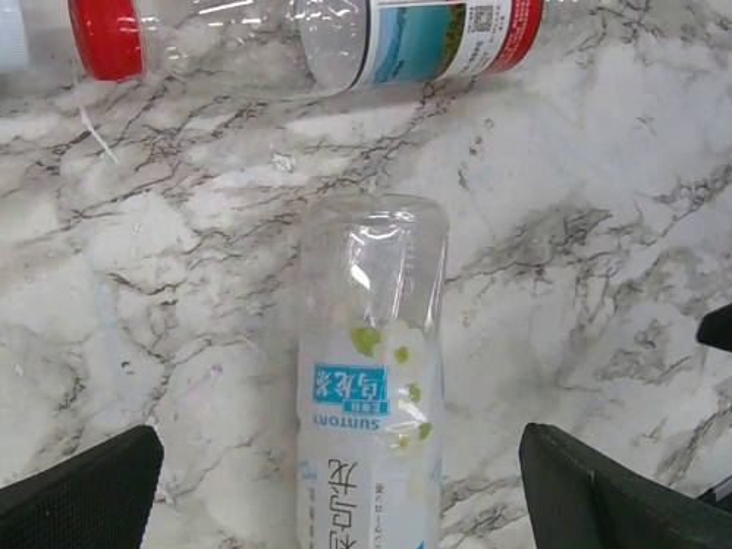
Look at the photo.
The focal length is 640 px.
Please estimate how far the bottle at (370,397) lies ahead of the gripper tips along its pointing axis. Use centimeters.

7.0 cm.

How far away is the red cap at (93,33) from the hand's fingertips in centimeters?

17.1 cm.

How far across, left or right, is the bottle at (370,397) from the jaws in centimeters?

0.8 cm right.

